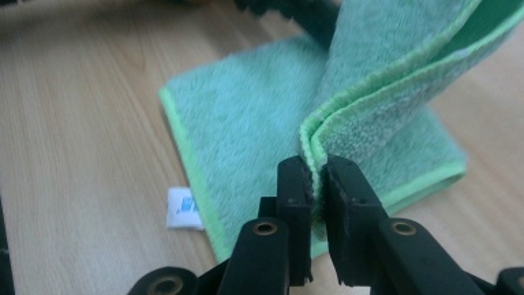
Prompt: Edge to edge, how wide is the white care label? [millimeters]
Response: 15 mm

